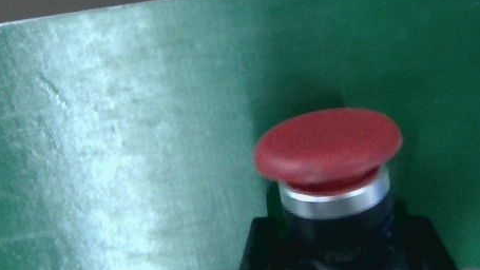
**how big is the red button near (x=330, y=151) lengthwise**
4.1 cm.

